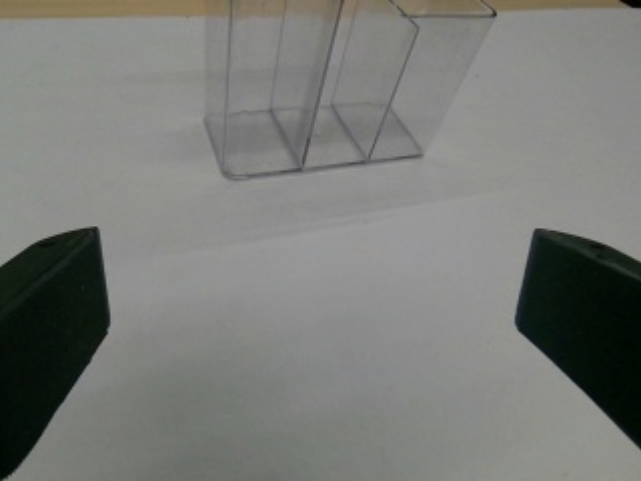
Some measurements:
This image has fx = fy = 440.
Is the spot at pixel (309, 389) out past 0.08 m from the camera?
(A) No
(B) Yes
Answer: (B) Yes
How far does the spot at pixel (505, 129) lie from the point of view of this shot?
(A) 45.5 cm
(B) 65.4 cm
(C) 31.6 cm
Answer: (C) 31.6 cm
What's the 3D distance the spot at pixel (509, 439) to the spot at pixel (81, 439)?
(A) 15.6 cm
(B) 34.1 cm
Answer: (A) 15.6 cm
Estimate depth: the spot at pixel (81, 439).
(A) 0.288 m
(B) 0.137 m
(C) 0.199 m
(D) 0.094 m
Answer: (B) 0.137 m
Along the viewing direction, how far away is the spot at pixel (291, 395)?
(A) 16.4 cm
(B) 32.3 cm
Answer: (A) 16.4 cm
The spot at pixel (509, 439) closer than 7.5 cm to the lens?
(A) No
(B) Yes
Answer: (A) No
